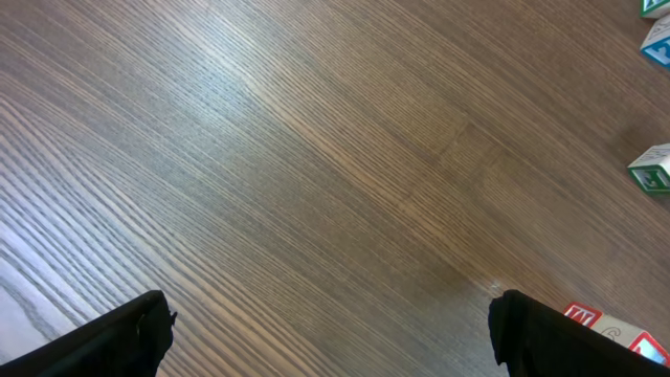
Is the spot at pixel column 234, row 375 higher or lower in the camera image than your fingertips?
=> Lower
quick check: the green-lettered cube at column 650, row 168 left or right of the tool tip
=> Right
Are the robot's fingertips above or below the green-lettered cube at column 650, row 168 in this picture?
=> Below
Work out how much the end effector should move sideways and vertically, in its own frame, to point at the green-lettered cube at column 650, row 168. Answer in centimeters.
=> Right 25.3 cm / down 3.2 cm
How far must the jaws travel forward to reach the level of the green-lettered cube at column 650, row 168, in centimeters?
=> 18.1 cm
